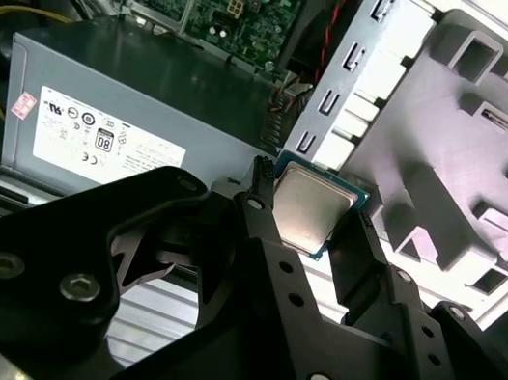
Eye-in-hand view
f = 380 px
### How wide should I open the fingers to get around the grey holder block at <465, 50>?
4.5 cm

